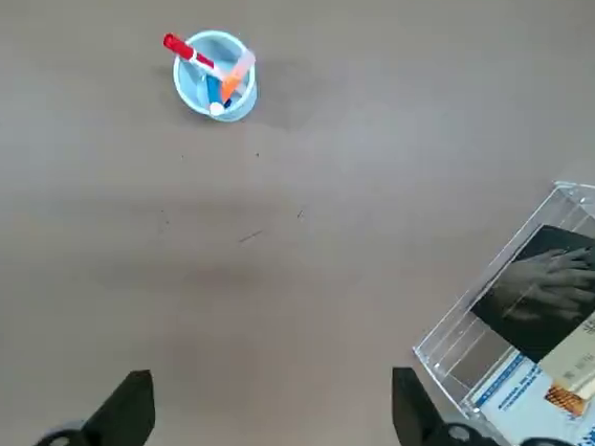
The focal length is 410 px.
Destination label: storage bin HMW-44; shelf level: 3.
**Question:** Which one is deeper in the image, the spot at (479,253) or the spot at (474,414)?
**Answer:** spot at (479,253)

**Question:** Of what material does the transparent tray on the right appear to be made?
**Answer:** Clear plastic

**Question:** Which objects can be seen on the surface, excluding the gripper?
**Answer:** A cup of markers and a clear tray of printed items

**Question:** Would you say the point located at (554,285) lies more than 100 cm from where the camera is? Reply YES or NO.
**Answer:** NO

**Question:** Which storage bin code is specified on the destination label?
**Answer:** HMW-44

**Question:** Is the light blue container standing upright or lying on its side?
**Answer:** Standing upright

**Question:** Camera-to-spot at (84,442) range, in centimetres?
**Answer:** 10.4

